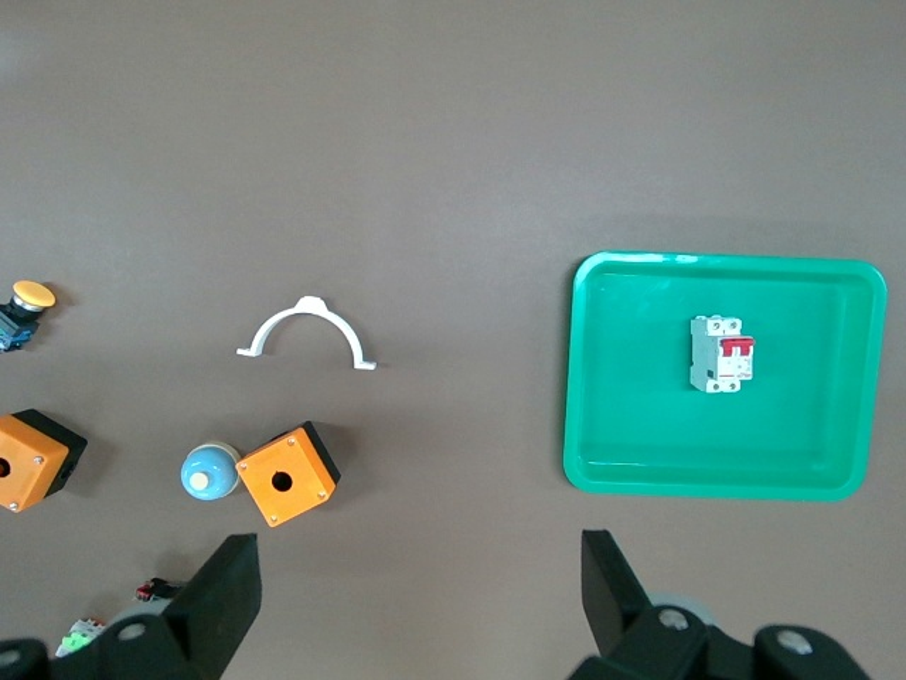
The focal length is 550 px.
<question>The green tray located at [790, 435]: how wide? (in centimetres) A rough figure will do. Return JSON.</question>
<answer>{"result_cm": 33}</answer>
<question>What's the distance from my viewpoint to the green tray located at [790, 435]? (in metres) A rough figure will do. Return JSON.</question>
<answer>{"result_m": 0.62}</answer>
